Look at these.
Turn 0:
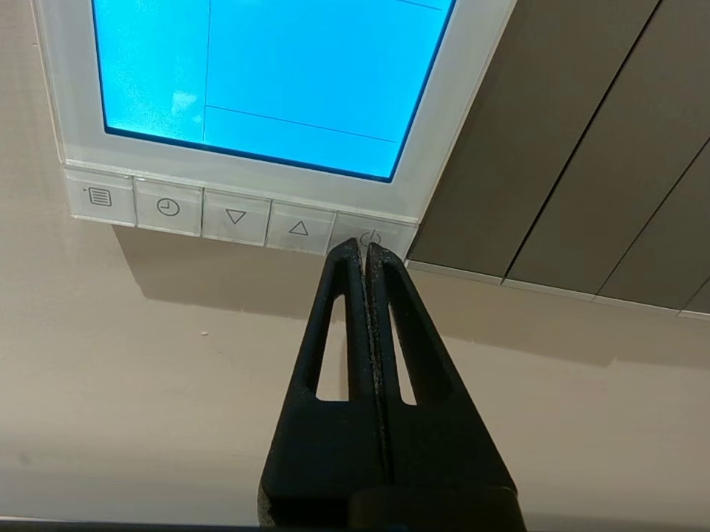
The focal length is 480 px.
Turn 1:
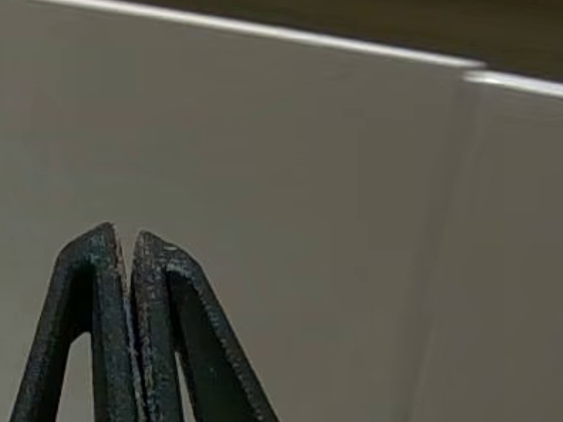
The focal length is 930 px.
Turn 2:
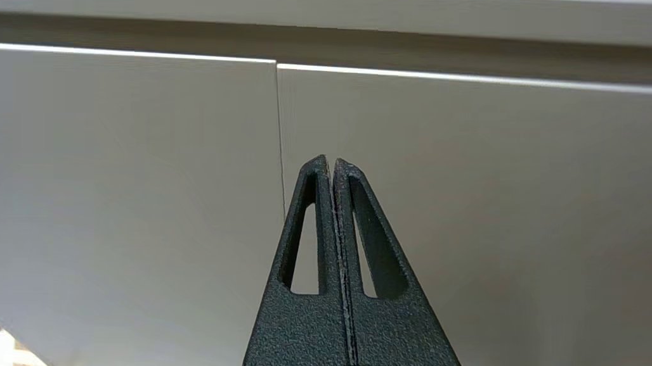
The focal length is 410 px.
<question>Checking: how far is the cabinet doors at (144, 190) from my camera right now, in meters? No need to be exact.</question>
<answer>~0.38 m</answer>
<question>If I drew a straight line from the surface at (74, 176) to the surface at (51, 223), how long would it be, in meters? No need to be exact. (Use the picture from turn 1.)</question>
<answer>~0.03 m</answer>
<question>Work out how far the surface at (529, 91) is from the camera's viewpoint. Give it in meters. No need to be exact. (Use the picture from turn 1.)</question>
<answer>~0.28 m</answer>
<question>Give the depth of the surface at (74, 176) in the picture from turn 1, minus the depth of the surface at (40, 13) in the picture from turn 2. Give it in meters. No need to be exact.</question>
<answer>0.09 m</answer>
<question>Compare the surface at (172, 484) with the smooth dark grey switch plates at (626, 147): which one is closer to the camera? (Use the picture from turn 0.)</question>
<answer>the smooth dark grey switch plates at (626, 147)</answer>
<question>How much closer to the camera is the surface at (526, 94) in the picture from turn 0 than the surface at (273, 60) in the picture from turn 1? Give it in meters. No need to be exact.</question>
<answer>0.20 m</answer>
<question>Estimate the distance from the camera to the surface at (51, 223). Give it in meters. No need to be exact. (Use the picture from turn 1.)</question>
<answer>~0.39 m</answer>
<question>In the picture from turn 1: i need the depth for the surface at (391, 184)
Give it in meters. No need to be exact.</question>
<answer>~0.32 m</answer>
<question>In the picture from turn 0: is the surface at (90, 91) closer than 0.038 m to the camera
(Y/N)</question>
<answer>N</answer>
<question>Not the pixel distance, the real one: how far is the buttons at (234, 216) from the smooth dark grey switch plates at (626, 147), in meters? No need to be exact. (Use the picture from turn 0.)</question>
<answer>~0.09 m</answer>
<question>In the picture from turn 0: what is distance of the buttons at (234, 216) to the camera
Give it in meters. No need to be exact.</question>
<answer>~0.12 m</answer>
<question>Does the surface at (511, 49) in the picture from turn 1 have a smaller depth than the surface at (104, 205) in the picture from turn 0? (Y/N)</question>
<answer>N</answer>
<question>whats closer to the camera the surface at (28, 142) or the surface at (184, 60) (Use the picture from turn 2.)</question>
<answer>the surface at (184, 60)</answer>
